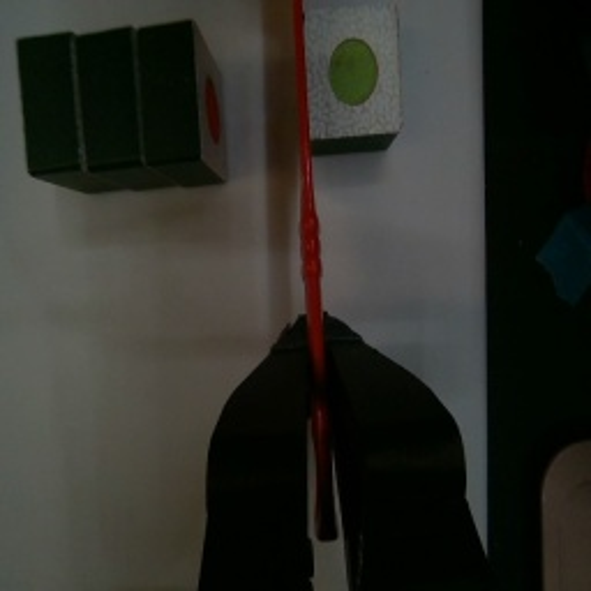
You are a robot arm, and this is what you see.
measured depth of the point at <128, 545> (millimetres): 185
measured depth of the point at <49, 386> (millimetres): 183
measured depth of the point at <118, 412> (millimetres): 182
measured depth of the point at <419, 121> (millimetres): 168
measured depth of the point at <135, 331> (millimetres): 180
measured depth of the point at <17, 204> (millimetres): 180
